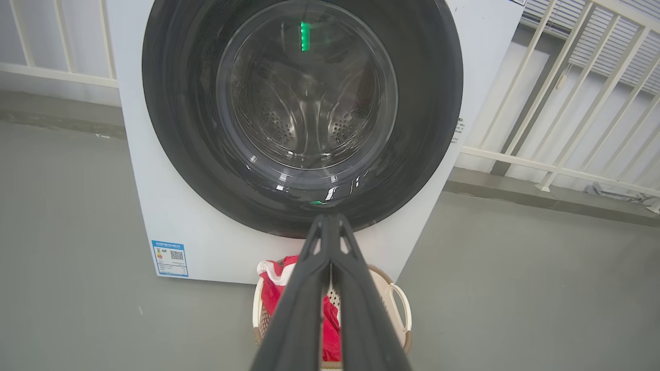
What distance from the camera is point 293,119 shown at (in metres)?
0.482

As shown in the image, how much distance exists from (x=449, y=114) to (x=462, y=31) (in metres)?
0.129

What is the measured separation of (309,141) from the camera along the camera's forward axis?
1.653 ft

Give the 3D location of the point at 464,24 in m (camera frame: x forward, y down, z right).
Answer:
(0.381, -0.276, 0.210)

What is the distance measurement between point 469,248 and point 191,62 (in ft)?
3.649

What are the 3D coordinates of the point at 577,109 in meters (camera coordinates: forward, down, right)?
(1.518, -0.579, 1.562)

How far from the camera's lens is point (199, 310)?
1.924ft

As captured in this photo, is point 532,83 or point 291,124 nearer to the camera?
point 291,124

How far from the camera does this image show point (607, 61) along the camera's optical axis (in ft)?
4.430

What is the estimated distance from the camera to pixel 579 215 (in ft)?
5.402

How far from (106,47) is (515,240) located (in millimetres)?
2093

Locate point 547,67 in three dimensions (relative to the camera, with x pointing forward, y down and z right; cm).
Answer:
(144.5, -80.1, 130.2)

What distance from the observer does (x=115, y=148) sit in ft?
3.722

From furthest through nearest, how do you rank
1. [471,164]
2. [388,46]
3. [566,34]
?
1. [471,164]
2. [566,34]
3. [388,46]

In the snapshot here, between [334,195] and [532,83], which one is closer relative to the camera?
[334,195]

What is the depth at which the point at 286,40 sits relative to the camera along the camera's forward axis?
396 millimetres

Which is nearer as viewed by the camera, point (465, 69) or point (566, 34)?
point (465, 69)

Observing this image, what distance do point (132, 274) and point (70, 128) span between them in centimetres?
107.2

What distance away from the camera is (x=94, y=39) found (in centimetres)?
108.3

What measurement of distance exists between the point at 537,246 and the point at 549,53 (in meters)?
1.146

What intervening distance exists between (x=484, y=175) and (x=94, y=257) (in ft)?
6.626

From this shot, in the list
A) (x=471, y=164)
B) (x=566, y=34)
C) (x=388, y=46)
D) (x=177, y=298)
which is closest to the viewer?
(x=388, y=46)

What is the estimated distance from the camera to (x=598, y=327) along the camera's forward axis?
0.793m
